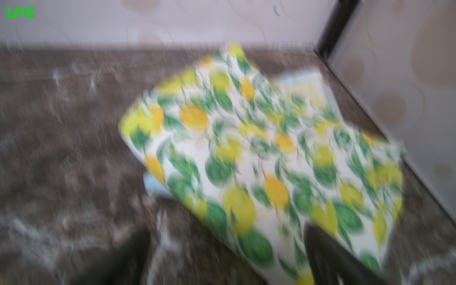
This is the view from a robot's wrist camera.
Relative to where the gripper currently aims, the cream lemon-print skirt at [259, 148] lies 2.8 centimeters right and 2.0 centimeters up.
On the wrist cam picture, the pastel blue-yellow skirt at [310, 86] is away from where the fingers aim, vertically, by 5.2 centimeters up.
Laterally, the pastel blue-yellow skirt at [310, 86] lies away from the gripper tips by 11.6 centimeters right.
